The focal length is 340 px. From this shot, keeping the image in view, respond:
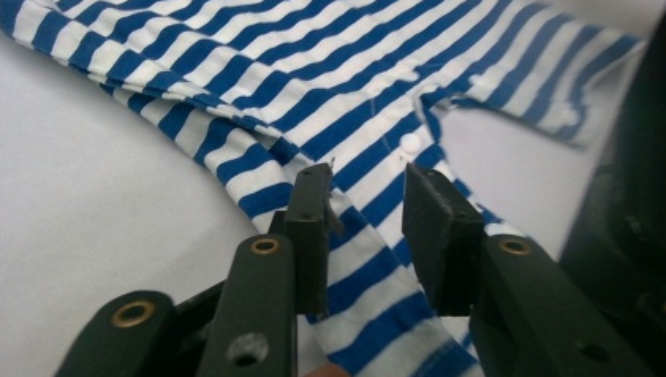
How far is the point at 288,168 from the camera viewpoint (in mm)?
138

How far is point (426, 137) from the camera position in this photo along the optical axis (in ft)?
0.50

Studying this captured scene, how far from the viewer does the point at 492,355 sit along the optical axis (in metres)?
0.07

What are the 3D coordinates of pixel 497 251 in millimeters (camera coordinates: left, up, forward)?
(-33, -13, 69)

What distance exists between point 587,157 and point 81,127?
0.23 meters

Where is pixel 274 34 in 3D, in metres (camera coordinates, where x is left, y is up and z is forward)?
(0.031, 0.081, 0.179)

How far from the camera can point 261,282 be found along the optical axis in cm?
6.0

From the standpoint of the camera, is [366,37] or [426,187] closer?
[426,187]

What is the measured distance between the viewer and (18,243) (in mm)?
109

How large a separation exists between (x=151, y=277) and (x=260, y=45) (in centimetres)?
12.1

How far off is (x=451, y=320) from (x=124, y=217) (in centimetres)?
11.3

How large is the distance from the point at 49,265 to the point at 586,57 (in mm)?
272

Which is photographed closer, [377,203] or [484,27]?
[377,203]

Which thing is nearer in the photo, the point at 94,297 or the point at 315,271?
the point at 315,271

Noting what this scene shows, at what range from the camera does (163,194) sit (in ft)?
0.41

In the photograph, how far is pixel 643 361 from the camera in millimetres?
45

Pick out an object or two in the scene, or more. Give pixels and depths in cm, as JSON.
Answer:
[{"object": "striped cloth", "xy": [377, 118], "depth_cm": 15.4}]

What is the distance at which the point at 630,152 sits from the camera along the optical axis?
176mm
